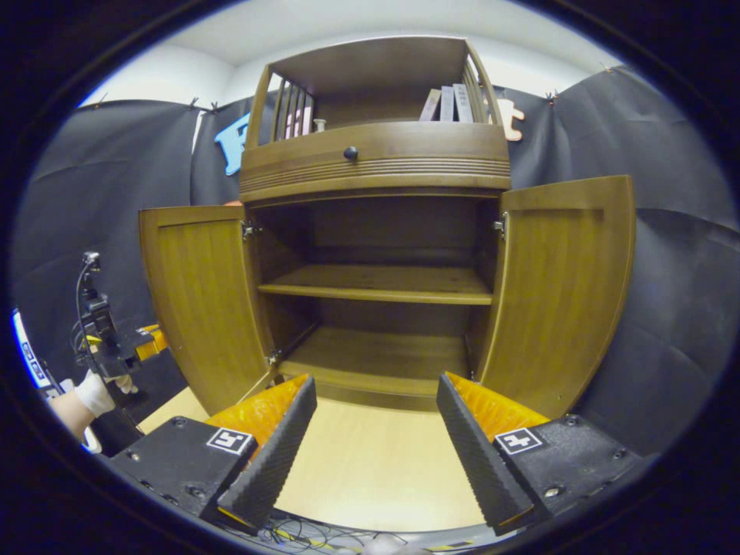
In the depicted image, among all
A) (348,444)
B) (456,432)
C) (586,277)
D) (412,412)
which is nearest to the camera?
(456,432)

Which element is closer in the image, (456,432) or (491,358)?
(456,432)

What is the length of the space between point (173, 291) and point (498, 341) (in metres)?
0.605

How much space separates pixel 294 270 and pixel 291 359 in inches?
12.85

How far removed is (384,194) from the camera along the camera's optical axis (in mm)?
432

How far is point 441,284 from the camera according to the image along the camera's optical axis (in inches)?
22.55

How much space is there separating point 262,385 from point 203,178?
3.347 feet

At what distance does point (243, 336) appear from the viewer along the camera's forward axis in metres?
0.529

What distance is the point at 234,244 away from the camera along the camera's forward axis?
1.588ft

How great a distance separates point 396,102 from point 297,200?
670mm

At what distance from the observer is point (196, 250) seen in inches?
14.98

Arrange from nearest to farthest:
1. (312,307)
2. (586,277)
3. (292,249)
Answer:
(586,277), (292,249), (312,307)

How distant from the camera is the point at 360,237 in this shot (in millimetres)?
878

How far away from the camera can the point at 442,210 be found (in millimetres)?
791

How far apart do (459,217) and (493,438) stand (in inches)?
32.18

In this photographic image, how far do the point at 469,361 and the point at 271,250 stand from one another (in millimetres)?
674

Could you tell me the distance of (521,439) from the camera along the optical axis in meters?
0.059

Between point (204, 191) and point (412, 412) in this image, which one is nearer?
point (412, 412)

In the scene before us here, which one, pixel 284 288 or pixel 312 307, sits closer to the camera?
pixel 284 288

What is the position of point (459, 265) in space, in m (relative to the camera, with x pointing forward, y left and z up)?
(0.780, -0.298, 0.046)

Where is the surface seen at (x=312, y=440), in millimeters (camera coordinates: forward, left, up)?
(470, 145, -454)

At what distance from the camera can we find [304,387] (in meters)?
0.130

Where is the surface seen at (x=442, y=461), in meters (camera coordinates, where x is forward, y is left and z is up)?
(0.385, -0.161, -0.466)
